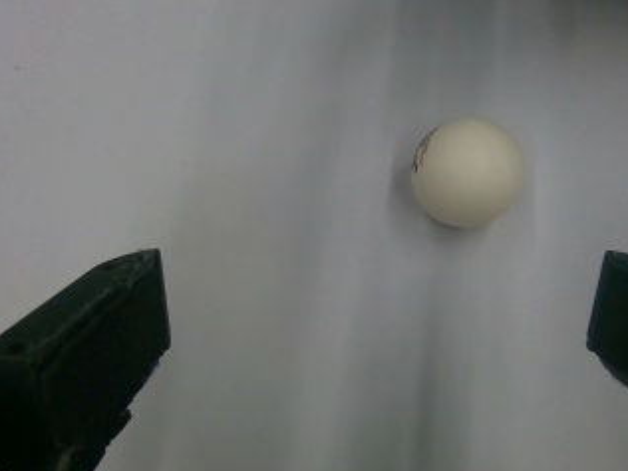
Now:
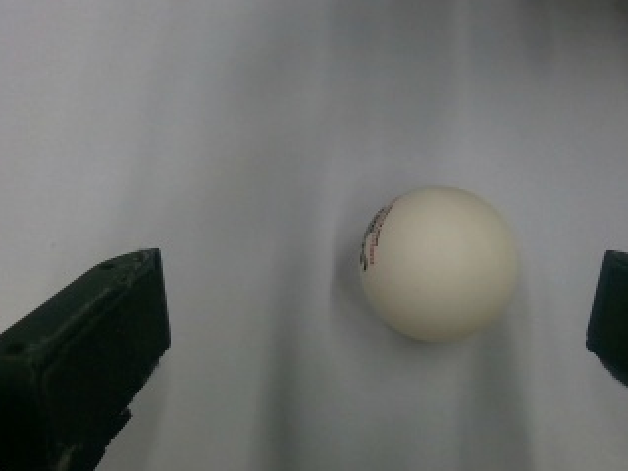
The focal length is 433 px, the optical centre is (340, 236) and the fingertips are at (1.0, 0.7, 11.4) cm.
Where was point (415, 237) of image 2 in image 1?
[454, 150]
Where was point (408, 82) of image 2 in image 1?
[456, 53]
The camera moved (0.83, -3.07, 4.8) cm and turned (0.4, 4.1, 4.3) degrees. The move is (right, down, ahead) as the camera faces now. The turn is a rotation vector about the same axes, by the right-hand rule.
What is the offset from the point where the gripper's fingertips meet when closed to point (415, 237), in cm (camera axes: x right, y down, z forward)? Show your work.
In image 1: (454, 150)
Lens distortion: small
With the camera's turn undone = (454, 150) rotated by (-0.4, -4.1, -4.3) degrees = (415, 147)
Parallax in y = 147 − 237 = -90 px
Pixels from centre = 147 − 236 = -89 px
Depth = (focal length × move down − pixels from centre × move ahead) ÷ parallax = (433 × (-3.07) − (-89) × 4.8) ÷ (-90) = (-1329.31 − (-427.2)) ÷ (-90) = -902.11 ÷ (-90) = 10.0 cm
Right of the camera = (x − centre x) × depth ÷ focal length = (415 − 340) × 10.0 ÷ 433 = 1.7 cm
Down from the camera = (y − centre y) × depth ÷ focal length = (237 − 236) × 10.0 ÷ 433 = 0.0 cm
Offset = (right, down, depth) − fingertips = (1.7, 0.0, 10.0) − (1.0, 0.7, 11.4) = (0.7, -0.7, -1.4) cm
Between the fingers? maybe
